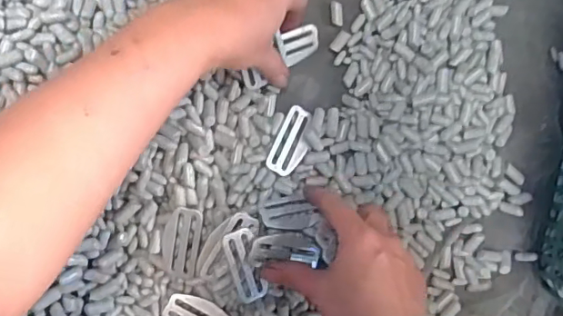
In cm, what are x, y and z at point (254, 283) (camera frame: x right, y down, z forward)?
(-2.2, 9.6, 40.3)

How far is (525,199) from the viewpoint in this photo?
1.513 feet

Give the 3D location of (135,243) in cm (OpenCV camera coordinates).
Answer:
(-11.4, 6.7, 40.8)

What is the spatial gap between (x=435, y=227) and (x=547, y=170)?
10.9 cm

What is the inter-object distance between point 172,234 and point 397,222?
0.608 feet

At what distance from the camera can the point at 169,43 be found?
30.2 cm

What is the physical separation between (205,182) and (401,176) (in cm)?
16.2

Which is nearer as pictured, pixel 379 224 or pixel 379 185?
pixel 379 224

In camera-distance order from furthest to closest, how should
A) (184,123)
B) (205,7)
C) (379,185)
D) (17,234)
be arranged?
(379,185)
(184,123)
(205,7)
(17,234)

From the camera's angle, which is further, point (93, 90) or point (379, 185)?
point (379, 185)

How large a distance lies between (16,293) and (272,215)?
20.5 centimetres

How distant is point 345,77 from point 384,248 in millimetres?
160

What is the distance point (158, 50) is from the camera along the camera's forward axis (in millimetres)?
297

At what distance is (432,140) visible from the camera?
17.62 inches

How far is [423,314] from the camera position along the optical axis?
1.132 feet

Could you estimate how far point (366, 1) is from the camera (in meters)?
0.450

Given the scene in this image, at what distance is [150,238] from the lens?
16.12 inches

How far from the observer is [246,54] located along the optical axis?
354 mm

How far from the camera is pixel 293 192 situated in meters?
0.426

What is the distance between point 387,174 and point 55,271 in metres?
0.276

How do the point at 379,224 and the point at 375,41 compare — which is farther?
the point at 375,41

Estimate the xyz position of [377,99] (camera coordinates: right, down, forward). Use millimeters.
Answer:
(78, -48, 445)

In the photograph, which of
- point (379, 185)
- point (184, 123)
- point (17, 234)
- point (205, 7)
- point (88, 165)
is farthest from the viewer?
point (379, 185)
